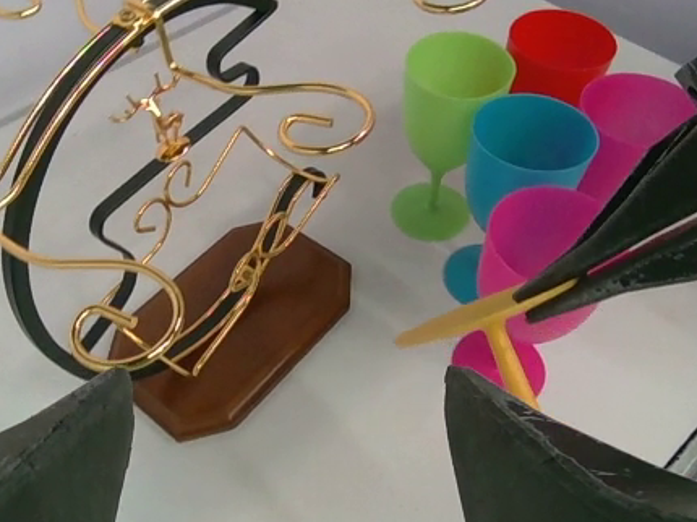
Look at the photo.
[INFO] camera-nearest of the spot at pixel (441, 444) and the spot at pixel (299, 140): the spot at pixel (441, 444)
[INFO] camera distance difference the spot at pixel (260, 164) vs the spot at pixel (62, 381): 163mm
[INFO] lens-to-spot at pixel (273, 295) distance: 545mm
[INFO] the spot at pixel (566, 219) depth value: 424mm
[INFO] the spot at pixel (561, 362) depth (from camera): 527mm
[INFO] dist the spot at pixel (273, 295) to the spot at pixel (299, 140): 214mm
